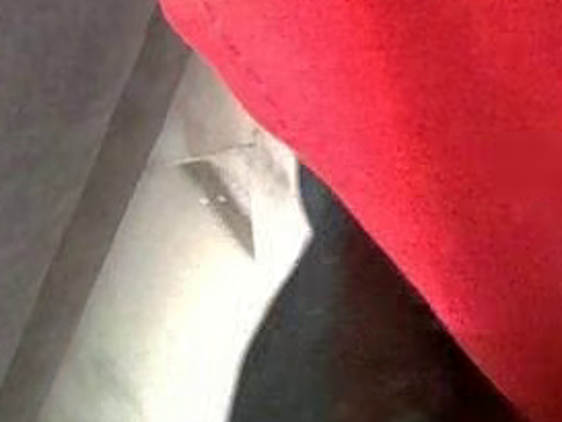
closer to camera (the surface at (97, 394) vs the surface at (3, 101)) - the surface at (3, 101)
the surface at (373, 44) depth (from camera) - 5.5 centimetres
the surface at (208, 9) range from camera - 6.0 centimetres
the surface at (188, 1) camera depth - 6.2 centimetres
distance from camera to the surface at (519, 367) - 6.0 centimetres
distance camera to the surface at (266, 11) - 5.7 centimetres
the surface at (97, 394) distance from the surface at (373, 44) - 85.9 centimetres
